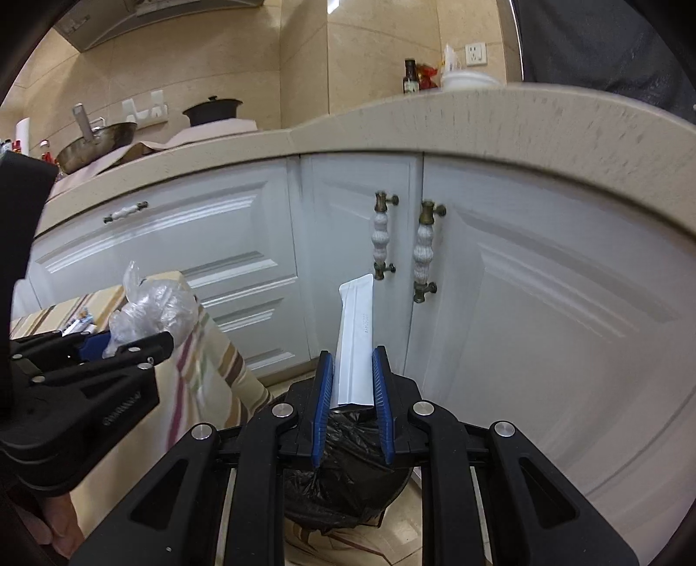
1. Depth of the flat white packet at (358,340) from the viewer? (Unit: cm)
12.6 centimetres
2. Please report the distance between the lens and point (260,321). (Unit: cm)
71.4 centimetres
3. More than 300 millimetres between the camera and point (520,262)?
No
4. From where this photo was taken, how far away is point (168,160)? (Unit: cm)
40.1 centimetres
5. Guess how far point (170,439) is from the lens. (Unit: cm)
17.6 centimetres
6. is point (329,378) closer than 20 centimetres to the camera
Yes
